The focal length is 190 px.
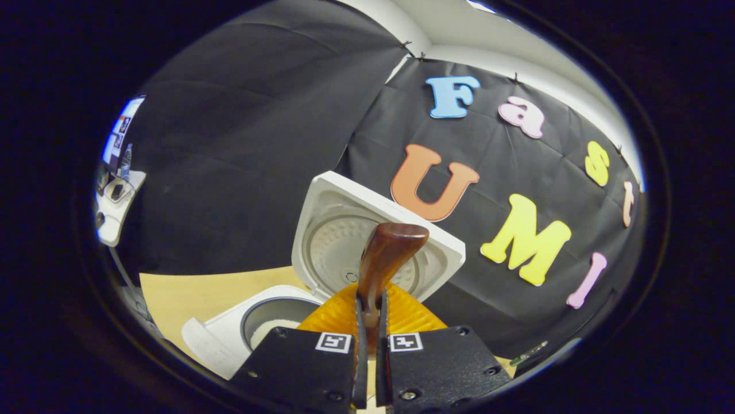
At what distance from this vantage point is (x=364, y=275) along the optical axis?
105 millimetres

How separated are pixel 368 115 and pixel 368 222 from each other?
0.802m

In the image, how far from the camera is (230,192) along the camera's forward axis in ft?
2.079

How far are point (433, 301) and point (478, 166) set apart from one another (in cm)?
64.5

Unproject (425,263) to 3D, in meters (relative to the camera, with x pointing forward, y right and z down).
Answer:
(0.217, 0.070, 0.075)

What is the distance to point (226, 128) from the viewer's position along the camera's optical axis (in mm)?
542

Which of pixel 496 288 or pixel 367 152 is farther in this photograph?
pixel 367 152

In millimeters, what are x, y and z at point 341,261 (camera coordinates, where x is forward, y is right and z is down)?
(258, -40, 83)

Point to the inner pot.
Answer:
(270,322)

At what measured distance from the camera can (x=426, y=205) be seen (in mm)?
707

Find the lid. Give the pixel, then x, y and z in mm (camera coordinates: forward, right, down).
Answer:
(336,230), at (239, -44, 29)

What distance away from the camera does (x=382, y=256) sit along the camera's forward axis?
0.092 meters

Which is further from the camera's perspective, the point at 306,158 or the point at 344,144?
the point at 344,144

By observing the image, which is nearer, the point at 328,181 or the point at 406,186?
the point at 328,181

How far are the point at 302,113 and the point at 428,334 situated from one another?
82.6 centimetres

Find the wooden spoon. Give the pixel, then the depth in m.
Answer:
(387, 253), 0.091 m

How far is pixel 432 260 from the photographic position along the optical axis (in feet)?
0.697

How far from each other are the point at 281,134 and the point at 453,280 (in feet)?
3.126

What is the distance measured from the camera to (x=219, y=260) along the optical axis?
0.711m

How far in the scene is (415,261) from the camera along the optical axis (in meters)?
0.222
